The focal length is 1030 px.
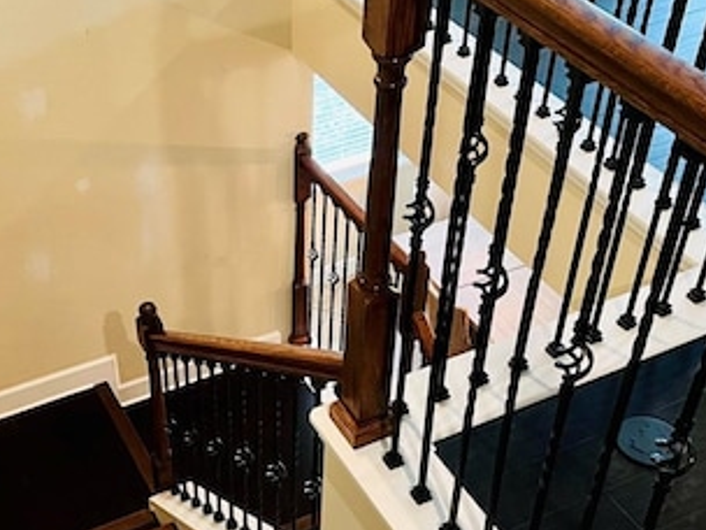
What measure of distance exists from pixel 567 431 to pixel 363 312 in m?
0.60

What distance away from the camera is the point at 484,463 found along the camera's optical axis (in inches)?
84.4

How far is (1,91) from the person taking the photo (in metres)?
4.01

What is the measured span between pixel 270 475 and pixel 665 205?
5.51ft

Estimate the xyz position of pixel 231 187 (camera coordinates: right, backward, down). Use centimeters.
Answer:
(-58, -490, -37)

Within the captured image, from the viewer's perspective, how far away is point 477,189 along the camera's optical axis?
3.71 metres

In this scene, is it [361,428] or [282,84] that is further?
[282,84]

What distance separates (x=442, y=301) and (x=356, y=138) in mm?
4965

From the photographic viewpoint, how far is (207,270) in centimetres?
509

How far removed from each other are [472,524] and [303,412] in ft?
10.8

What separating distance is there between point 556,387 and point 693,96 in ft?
3.77

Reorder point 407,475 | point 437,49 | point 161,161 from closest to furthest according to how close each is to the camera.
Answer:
1. point 437,49
2. point 407,475
3. point 161,161

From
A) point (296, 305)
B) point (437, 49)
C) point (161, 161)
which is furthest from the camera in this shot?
point (296, 305)

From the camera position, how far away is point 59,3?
3.94 m

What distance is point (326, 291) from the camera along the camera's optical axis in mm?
5848

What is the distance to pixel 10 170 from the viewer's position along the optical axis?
421 cm

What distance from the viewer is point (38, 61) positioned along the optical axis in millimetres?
4019

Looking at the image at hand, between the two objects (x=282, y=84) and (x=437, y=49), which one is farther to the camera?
(x=282, y=84)

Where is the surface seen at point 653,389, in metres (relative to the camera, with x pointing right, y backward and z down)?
(0.64, -2.29, 0.27)

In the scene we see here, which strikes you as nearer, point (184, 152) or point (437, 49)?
point (437, 49)

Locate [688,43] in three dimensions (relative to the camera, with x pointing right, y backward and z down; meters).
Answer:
(1.04, -3.43, -0.69)

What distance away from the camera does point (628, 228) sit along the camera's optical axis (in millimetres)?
2826

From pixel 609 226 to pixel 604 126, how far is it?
80 cm
